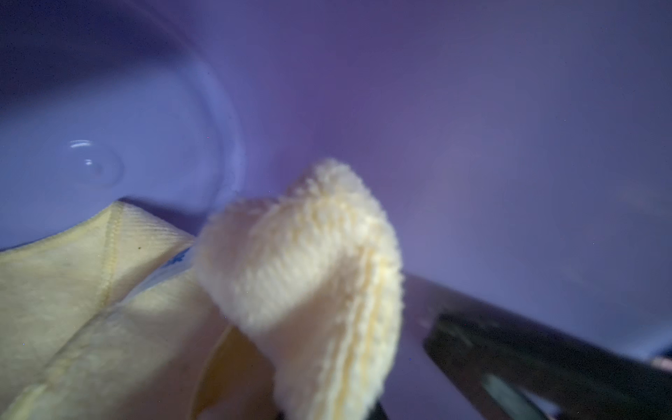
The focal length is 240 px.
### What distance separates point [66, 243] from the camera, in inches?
5.4 inches

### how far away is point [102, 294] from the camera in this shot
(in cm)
12.2 centimeters

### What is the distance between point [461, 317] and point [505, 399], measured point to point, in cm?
2.3 centimeters

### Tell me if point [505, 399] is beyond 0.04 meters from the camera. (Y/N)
Y

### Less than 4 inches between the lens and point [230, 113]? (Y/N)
N

